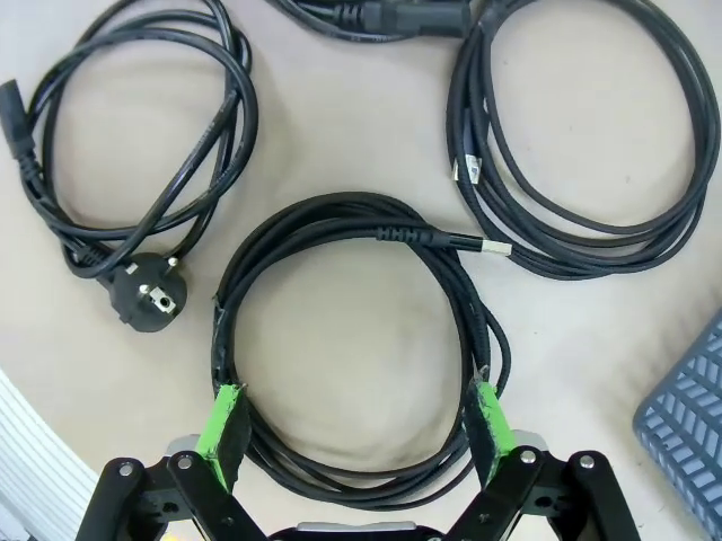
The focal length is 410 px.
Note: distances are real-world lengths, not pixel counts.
From the spot at column 443, row 296 to the spot at column 530, row 99 it is 110mm.
In this image, the depth of the spot at column 554, row 111 is roughly 178mm.
The actual distance between the spot at column 220, row 512 and the spot at column 561, row 510 is close to 85mm.
From the camera's viewpoint, the farther of the spot at column 561, row 510 and the spot at column 530, row 99 is the spot at column 530, row 99.
Comparing how far the spot at column 604, row 429 and the spot at column 220, row 512 are from the camera, the farther is the spot at column 604, row 429.
The distance from the camera to the spot at column 443, row 296 exceeds that to the spot at column 412, row 28 by 53mm.
